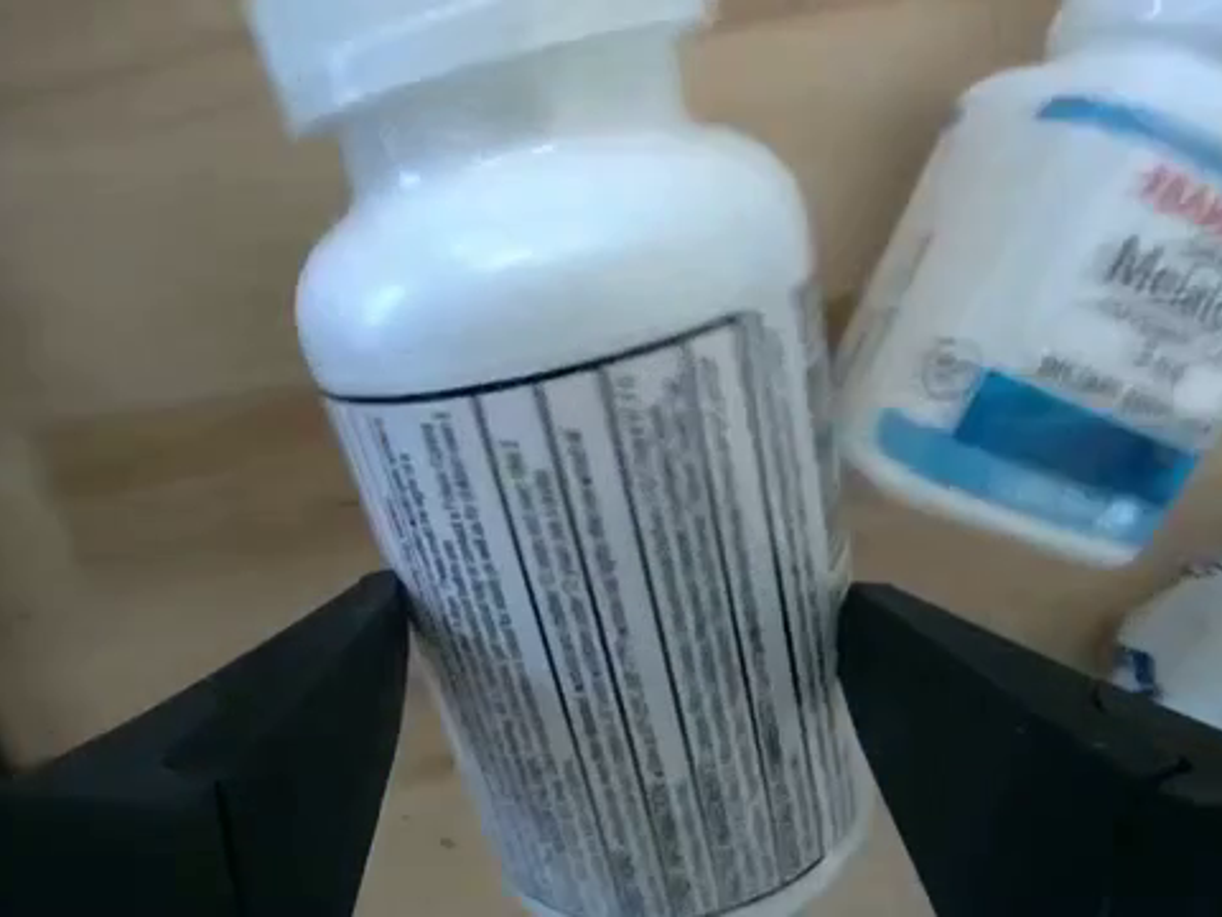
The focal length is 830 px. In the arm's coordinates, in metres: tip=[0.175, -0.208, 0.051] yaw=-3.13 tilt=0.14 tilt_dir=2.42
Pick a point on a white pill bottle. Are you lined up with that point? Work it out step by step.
White pill bottle: at (581, 485)
Where the gripper would land: (625, 610)
Gap right in the image ≈ -0.008 m
Gap up in the image ≈ 0.027 m
Image right, in the arm's axes = (cos(yaw), sin(yaw)) = (cos(-3.13), sin(-3.13)) = (-1.000, -0.012)
Image up, in the arm's axes = (-sin(yaw), cos(yaw)) = (0.012, -1.000)
Move = gap right × image right + gap up × image up = -0.008 × (-1.000, -0.012) + 0.027 × (0.012, -1.000) = (0.008, -0.027) m
New position = tip + move = (0.175, -0.208) + (0.008, -0.027) = (0.183, -0.235) m
Length of the move = √(0.008² + (-0.027)²) = 0.028 m
Lined up (within 0.02 m)? 0.028 ≥ 0.02, so no
